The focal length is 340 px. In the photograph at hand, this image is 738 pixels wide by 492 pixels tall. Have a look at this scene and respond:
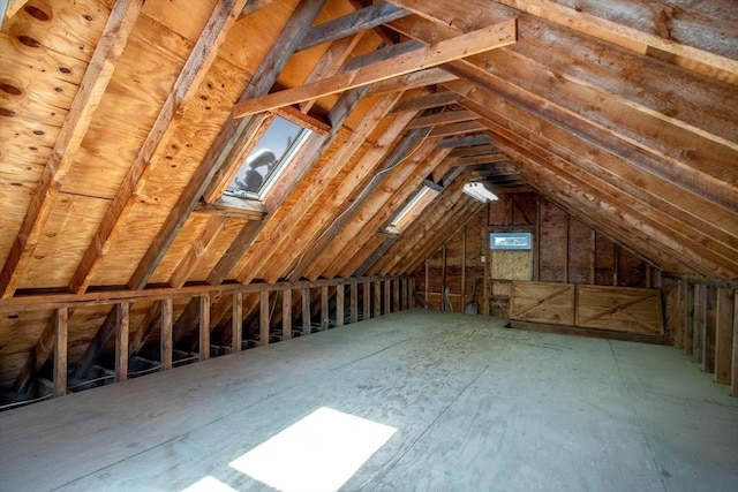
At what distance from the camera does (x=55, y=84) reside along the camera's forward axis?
1841 mm

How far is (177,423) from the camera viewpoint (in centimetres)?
252

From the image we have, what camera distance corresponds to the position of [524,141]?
10.6 ft

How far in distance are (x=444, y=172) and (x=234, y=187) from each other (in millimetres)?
3389

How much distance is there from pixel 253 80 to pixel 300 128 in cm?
84

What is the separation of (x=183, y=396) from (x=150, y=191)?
1796mm

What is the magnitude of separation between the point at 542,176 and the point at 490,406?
3.29 meters

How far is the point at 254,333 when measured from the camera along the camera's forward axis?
5785mm

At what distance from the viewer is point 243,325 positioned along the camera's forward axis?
566 cm

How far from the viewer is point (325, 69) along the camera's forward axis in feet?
8.65

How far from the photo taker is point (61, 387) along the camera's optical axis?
3.06 metres

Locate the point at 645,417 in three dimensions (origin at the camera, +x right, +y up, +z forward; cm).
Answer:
(229, -142, 283)

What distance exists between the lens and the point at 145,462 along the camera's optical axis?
2.03m

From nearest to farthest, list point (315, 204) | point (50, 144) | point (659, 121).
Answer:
point (659, 121)
point (50, 144)
point (315, 204)

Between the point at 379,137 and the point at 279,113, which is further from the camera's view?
the point at 379,137

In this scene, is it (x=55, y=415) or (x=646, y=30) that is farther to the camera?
(x=55, y=415)

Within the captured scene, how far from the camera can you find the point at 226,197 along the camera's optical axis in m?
3.25

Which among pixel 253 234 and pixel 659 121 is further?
pixel 253 234

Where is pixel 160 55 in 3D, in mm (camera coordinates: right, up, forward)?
(-1236, 1130, 2029)

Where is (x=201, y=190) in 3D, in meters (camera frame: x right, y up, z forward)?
(-1.35, 0.44, 2.75)

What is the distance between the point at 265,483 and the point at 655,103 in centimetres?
259

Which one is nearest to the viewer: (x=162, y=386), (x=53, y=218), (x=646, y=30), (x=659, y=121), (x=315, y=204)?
(x=646, y=30)

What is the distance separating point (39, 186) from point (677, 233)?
4.93 m
